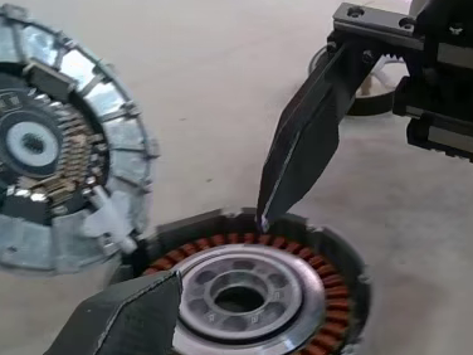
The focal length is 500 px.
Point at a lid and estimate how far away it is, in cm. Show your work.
Location: (29, 150)
Opposite edges: (29, 18), (29, 271)
Size in the image = 271 - 18 = 253 px
Real size: about 7.1 cm
Distance = focal length * real size / size in the image = 500 * 7.1 / 253 = 14.0 cm
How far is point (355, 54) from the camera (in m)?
0.17
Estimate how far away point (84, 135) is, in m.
0.15
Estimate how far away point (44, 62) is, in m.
0.14
